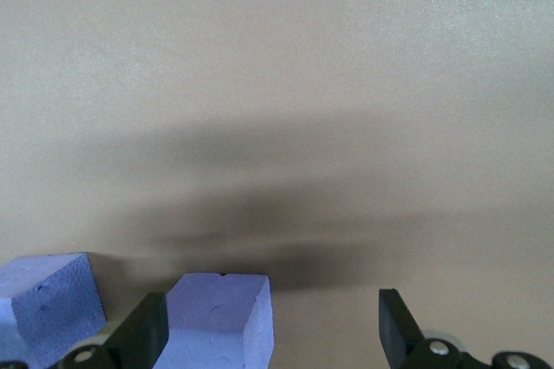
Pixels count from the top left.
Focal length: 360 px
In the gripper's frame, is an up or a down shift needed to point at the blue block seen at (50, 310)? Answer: down
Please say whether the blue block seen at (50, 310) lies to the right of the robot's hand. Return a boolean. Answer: False
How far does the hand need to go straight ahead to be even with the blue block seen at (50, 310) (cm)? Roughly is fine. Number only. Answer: 6
